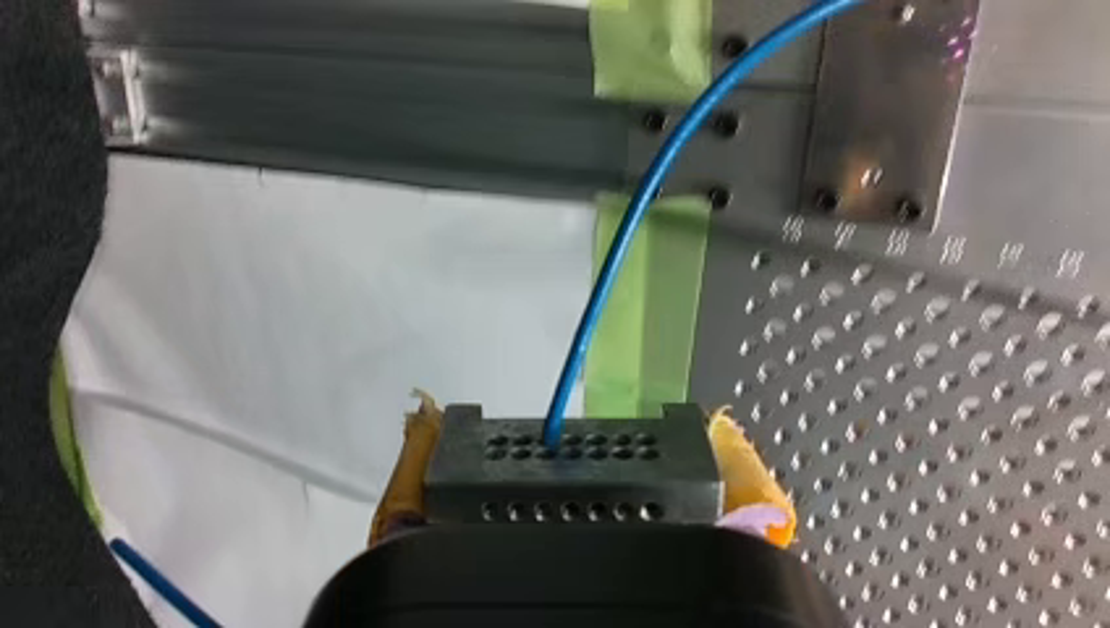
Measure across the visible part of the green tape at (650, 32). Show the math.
Physical size ≈ 4.7 cm
Edges: (592, 51), (708, 51)
Size in the image = 708 - 592 = 116 px
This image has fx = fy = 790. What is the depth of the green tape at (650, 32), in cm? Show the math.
Depth = focal length × physical size / size in the image = 790 × 4.7 / 116 = 32.0 cm
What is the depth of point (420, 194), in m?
0.385
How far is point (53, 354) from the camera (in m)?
0.524
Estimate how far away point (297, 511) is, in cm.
49.8
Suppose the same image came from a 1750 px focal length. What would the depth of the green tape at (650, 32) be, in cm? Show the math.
Depth = focal length × physical size / size in the image = 1750 × 4.7 / 116 = 70.9 cm
